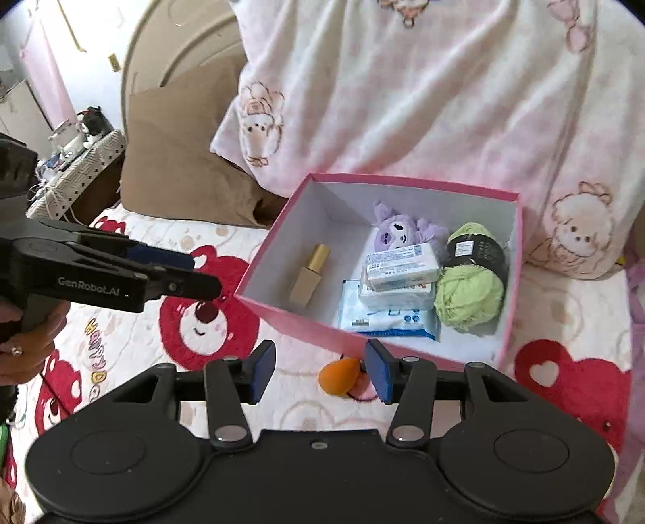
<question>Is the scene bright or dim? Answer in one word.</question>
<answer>Bright</answer>
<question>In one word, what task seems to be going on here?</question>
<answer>Packing</answer>
<question>What's the range from the camera to the point at (233,135)?</question>
<answer>0.450 m</answer>
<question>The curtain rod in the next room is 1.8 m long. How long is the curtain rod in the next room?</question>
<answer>The curtain rod in the next room is 1.8 m long.</answer>
<question>farther from camera: the point at (549,211) or the point at (539,82)?</question>
<answer>The point at (549,211)</answer>
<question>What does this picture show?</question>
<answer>A black gripper faces an open pink-edged box holding a ball of green yarn, a purple plush toy, a gold-coloured item and some packets, on a bed with bear-patterned bedding.</answer>
<question>Checking: how far is the point near (338,377) from my camera right now?</question>
<answer>0.328 m</answer>
<question>Estimate the distance between the camera and the point at (195,456).</question>
<answer>0.049 m</answer>
